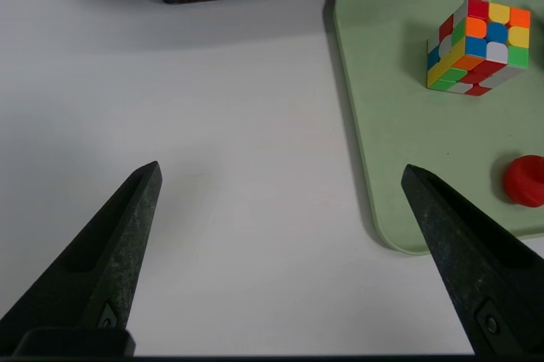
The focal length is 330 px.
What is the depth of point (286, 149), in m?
0.29
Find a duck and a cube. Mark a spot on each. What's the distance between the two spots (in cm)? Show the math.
Duck: pixel (535, 179), depth ≈ 27.6 cm
Cube: pixel (480, 48), depth ≈ 26.2 cm
Difference in the image plane ≈ 12.1 cm
Depth difference = 27.6 − 26.2 = 1.4 cm
Distance = √(difference in the image plane² + depth difference²) = √(12.1² + 1.4²) = 12.2 cm
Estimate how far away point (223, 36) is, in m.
0.31
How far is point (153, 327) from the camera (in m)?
0.26
